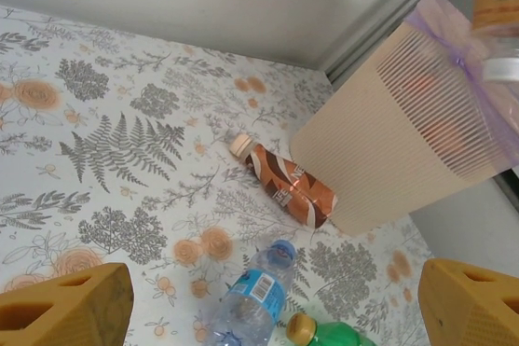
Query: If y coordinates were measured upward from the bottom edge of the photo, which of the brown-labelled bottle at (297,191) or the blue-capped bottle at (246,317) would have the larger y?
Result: the brown-labelled bottle
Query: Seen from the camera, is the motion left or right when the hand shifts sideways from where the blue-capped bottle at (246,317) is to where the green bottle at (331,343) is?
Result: right
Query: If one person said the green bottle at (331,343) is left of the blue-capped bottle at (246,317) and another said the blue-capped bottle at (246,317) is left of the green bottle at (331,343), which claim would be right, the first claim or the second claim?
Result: the second claim
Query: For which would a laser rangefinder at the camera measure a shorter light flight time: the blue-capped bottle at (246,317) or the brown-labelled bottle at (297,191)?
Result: the blue-capped bottle
